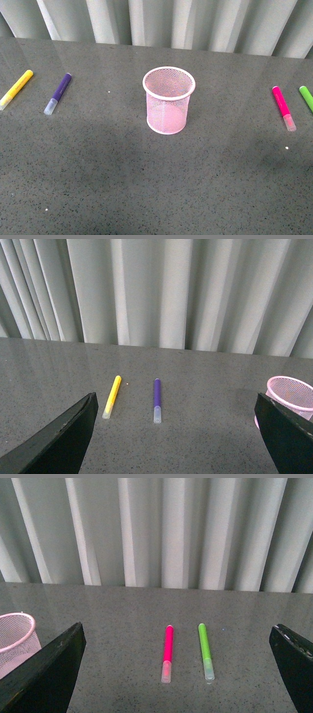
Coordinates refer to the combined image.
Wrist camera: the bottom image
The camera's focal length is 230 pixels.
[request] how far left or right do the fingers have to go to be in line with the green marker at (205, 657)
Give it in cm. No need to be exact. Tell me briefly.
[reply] About 8 centimeters to the right, I think.
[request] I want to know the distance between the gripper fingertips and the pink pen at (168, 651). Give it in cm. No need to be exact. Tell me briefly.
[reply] It's 35 centimeters.
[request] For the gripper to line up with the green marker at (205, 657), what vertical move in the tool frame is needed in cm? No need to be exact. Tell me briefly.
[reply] Shift 26 centimeters down to line up.
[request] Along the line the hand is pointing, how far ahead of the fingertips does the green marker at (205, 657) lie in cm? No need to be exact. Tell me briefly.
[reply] About 21 centimeters along the axis.
